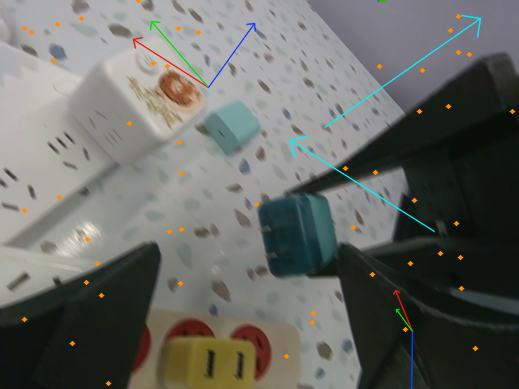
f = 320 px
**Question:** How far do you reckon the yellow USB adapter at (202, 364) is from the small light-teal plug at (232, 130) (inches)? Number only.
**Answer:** 8

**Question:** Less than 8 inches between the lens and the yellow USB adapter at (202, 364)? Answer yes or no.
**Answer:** yes

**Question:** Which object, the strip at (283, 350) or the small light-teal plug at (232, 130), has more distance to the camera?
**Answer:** small light-teal plug

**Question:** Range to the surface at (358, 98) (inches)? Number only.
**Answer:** 22

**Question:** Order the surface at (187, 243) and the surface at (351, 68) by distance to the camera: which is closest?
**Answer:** surface at (187, 243)

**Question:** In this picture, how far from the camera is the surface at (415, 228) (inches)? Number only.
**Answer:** 18

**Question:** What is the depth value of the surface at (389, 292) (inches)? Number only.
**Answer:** 3

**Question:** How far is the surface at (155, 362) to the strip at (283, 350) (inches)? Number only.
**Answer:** 4

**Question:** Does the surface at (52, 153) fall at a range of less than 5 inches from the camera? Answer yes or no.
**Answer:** no

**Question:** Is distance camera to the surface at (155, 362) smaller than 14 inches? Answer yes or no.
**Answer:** yes

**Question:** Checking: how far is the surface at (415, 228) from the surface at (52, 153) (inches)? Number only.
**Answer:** 18

